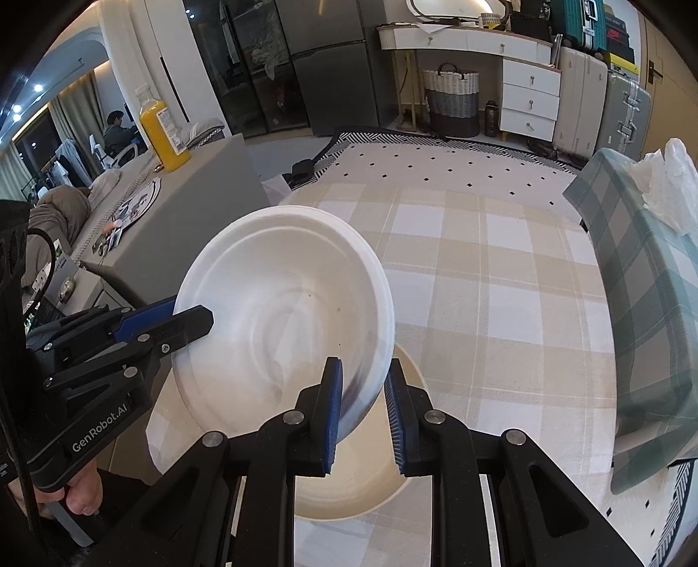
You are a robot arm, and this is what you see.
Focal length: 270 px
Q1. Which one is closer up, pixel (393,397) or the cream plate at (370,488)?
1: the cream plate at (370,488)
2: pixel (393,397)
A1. 2

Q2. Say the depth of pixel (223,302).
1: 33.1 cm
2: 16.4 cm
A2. 2

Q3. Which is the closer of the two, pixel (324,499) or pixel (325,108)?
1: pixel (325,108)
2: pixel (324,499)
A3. 2

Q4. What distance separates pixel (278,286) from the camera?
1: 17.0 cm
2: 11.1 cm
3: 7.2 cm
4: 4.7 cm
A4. 1

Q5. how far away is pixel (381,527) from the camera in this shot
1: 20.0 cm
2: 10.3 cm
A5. 1

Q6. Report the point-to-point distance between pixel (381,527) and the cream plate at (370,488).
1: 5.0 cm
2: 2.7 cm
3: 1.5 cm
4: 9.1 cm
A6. 1

